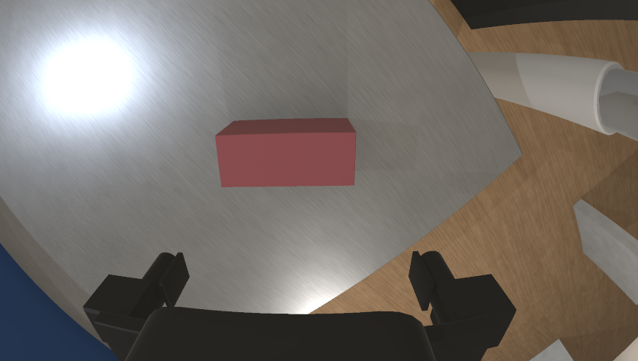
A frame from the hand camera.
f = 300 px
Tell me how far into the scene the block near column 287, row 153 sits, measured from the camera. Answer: 20.7cm or so.
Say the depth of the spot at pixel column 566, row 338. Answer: About 144.6cm.
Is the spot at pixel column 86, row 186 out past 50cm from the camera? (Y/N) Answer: N
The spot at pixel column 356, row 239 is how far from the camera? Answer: Somewhere near 30.0cm.
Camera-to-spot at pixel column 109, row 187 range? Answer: Somewhere near 27.3cm.
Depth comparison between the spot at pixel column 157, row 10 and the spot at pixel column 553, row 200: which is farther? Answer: I'd go with the spot at pixel column 553, row 200.
